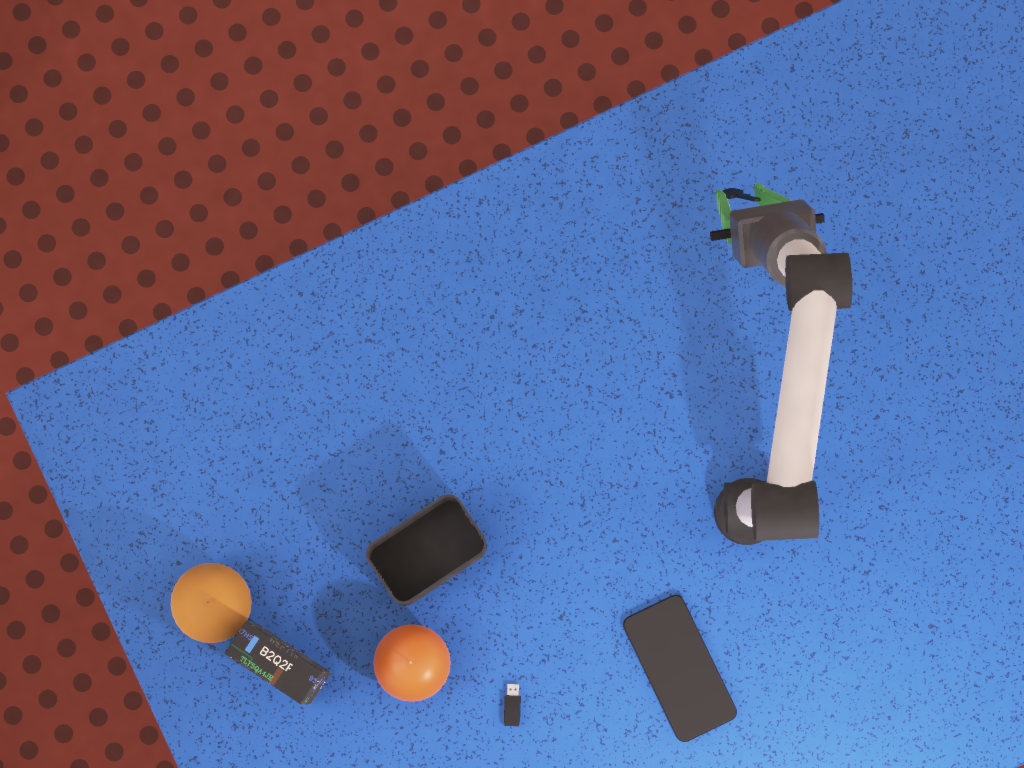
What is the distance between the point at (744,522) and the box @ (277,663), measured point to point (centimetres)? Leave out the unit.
48

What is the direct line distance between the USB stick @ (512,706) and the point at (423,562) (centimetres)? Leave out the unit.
18

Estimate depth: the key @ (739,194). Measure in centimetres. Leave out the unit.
304

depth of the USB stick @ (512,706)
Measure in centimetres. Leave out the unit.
310

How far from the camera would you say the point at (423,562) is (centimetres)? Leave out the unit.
312

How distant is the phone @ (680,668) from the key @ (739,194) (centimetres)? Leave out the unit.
49

